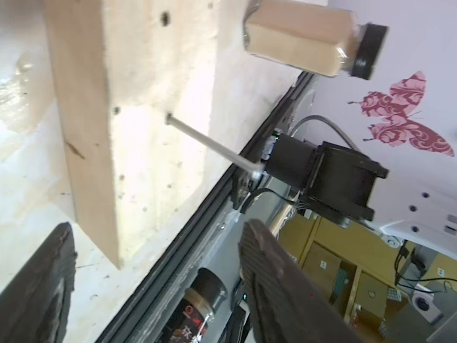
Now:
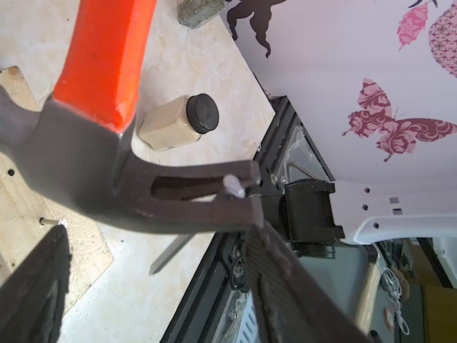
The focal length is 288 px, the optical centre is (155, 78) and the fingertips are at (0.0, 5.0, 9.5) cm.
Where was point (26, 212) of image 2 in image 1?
[158, 100]
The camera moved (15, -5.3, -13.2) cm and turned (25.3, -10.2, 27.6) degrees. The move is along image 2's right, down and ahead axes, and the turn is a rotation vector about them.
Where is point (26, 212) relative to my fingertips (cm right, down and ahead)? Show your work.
Same point in image 1: (158, 100)
Lens distortion: small
With the camera's turn undone = (158, 100) rotated by (-25.3, 10.2, -27.6) degrees = (258, 220)
Parallax in x = 258 - 26 = 232 px
Pixels from centre = 258 - 155 = 103 px
Depth = (focal length * move right - pixels from centre * move ahead) / parallax = (288 * 15 - 103 * (-13.2)) / 232 = (4320 - (-1359.6)) / 232 = 5679.6 / 232 = 24.5 cm
Right of the camera: about -11.0 cm
Down from the camera: about 10.8 cm
From the fingertips = (right, down, depth) - fingertips = (-11.0, 10.8, 24.5) - (0.0, 5.0, 9.5) = (-11.0, 5.8, 15.0) cm
If I closed now, would that point be between the fingertips? no
